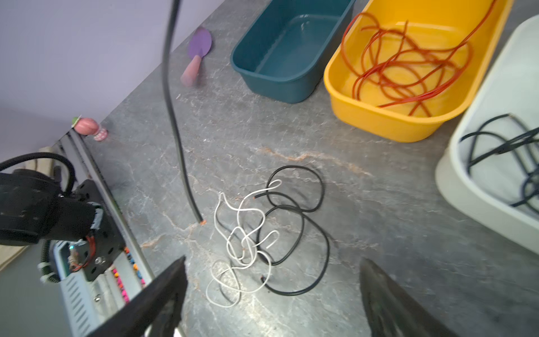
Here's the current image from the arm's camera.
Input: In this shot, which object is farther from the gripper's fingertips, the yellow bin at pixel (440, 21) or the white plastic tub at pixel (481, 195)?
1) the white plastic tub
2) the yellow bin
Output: 2) the yellow bin
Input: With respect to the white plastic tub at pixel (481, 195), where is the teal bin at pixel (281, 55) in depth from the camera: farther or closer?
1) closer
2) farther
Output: 2) farther
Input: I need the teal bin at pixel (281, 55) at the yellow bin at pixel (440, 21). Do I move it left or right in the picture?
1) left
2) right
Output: 2) right
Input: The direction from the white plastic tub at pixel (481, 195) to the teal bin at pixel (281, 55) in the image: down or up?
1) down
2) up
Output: 2) up
